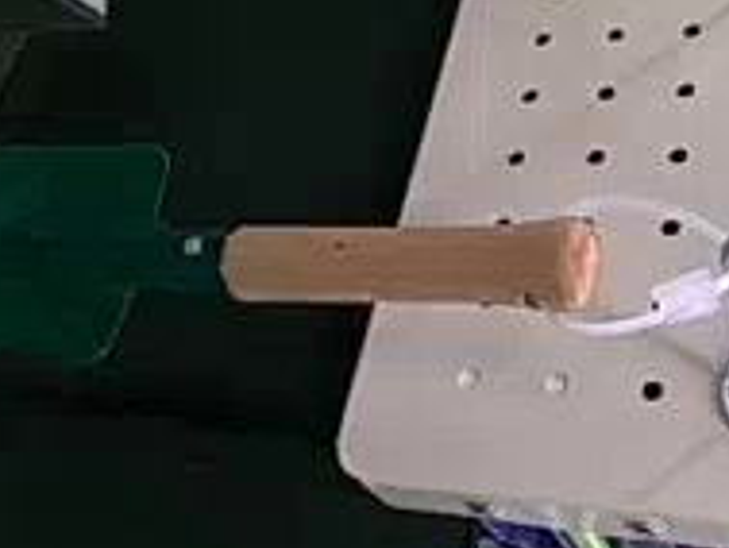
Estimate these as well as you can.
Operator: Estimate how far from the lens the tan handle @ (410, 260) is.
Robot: Somewhere near 18.3 centimetres.
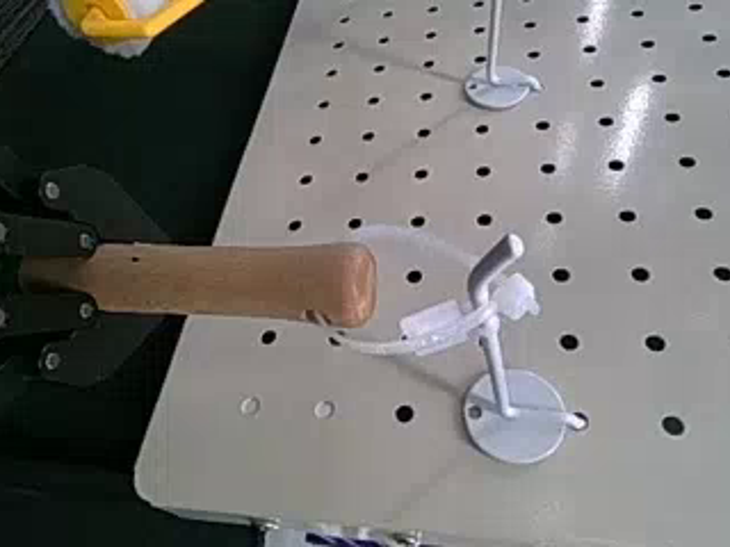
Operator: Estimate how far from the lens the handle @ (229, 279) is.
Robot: Somewhere near 10.3 centimetres.
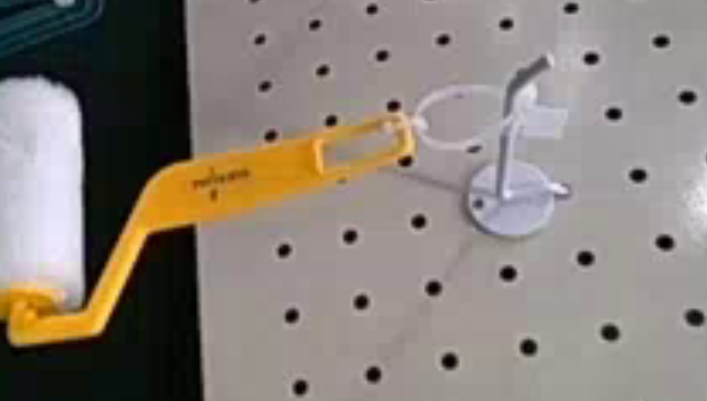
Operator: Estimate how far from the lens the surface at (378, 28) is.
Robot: Somewhere near 35.4 centimetres.
